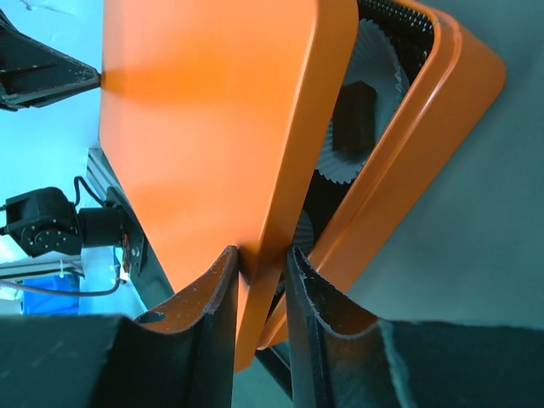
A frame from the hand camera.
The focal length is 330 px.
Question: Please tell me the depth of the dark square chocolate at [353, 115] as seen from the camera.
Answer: 6.6 inches

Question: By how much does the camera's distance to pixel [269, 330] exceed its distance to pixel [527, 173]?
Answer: 1.6 inches

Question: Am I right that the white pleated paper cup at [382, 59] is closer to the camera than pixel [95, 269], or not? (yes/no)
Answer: yes

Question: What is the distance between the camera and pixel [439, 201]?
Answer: 6.6 inches

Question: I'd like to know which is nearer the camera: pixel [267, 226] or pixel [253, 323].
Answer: pixel [267, 226]

